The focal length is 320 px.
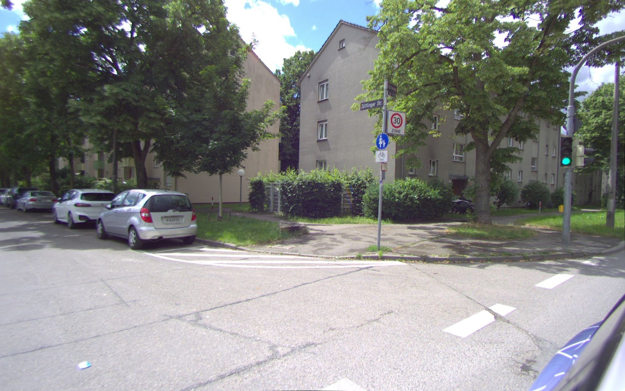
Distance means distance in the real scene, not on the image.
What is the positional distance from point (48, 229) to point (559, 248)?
54.5 ft

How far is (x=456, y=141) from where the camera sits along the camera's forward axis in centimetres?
2196

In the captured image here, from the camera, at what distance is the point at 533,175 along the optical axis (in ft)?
97.5

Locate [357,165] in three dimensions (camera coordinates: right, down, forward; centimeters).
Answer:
(310, -160, 2034)

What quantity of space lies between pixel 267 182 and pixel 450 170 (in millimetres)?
11953

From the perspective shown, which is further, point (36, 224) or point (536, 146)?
point (536, 146)

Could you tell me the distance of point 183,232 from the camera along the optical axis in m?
9.19

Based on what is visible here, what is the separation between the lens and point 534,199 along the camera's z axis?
85.4 ft

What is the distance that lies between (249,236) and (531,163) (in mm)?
29514

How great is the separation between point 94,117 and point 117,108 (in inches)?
99.8

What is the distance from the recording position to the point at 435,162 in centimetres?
2077

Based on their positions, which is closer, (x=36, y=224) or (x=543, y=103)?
(x=543, y=103)

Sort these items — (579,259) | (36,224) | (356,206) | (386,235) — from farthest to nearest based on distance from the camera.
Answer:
(356,206) → (36,224) → (386,235) → (579,259)

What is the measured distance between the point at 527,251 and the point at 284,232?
670 cm

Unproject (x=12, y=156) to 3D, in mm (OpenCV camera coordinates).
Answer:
(-31405, -3583, 34312)

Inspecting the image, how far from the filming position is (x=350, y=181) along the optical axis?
1862cm

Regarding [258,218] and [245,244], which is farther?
[258,218]

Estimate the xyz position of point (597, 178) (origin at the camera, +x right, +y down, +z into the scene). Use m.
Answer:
(48.89, -2.17, 54.70)

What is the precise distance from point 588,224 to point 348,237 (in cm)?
1089

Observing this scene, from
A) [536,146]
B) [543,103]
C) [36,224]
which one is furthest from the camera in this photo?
[536,146]

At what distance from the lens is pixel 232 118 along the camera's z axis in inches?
489

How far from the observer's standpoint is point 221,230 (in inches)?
425

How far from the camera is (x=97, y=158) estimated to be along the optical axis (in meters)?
43.1
